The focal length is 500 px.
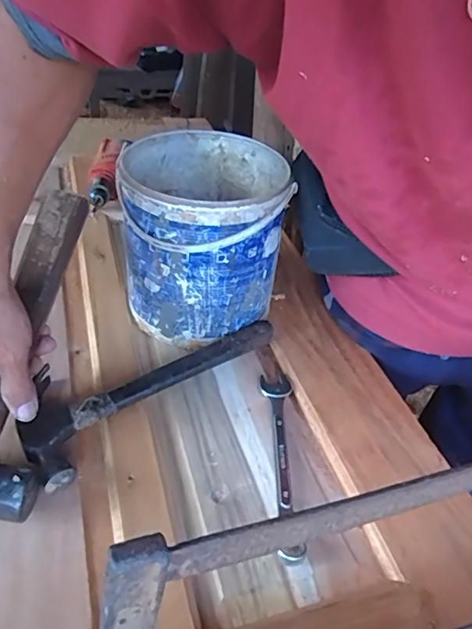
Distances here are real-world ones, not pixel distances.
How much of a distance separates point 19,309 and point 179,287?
0.551ft

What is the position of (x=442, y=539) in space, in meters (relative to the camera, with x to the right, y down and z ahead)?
(0.173, 0.188, 0.432)

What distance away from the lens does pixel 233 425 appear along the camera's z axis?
1.639 ft

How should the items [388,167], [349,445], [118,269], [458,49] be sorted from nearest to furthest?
[458,49], [388,167], [349,445], [118,269]

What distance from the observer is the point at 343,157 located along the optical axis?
306 mm

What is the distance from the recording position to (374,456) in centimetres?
48.8

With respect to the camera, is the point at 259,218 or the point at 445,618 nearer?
the point at 445,618

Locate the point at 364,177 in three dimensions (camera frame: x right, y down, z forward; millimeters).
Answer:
(82, -87, 318)

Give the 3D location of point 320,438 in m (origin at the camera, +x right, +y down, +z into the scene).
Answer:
(0.083, 0.122, 0.499)

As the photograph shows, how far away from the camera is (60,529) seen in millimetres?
399

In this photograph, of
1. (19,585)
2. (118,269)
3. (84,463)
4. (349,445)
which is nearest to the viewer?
(19,585)

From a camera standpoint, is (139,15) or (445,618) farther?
(445,618)

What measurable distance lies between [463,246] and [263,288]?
24.0cm

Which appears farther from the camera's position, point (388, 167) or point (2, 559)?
point (2, 559)

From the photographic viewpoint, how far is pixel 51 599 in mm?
362

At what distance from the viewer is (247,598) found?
14.98 inches

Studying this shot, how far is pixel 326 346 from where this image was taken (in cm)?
59.6

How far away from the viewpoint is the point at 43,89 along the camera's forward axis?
370 millimetres

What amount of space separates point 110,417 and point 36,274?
0.150 meters

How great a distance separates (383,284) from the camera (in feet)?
1.763

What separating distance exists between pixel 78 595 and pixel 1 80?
0.375m

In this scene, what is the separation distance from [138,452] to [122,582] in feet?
0.745

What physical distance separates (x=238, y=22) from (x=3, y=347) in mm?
283
